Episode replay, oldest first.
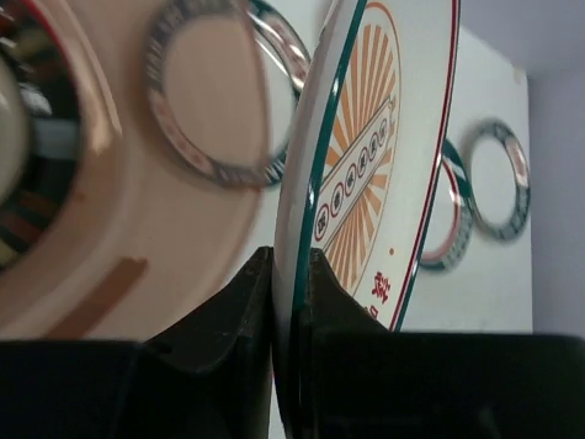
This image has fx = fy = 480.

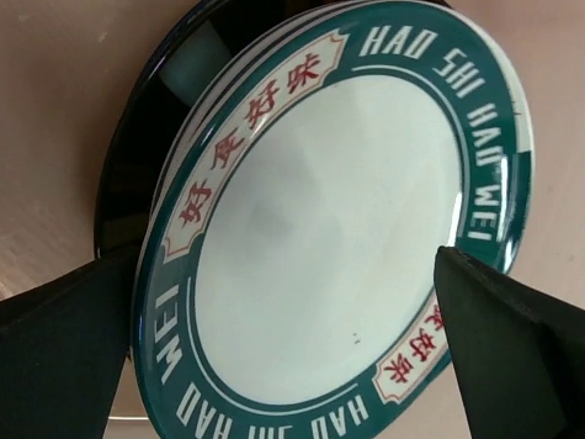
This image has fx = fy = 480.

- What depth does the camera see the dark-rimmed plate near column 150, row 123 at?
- 16.6 cm
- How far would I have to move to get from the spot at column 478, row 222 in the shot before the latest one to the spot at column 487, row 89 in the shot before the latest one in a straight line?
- 24.0 cm
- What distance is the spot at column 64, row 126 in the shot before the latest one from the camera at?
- 34.0 cm
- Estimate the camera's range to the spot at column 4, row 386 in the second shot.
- 8.4 cm
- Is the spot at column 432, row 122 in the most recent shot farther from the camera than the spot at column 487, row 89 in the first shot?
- no
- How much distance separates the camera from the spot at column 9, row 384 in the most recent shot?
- 8.5 cm
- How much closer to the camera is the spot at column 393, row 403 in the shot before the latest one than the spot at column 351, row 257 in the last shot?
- 19.3 cm
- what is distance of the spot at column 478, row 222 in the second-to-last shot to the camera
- 73.1 cm
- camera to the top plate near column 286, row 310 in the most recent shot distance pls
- 21.3 cm
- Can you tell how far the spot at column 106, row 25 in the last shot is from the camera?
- 19.6 cm
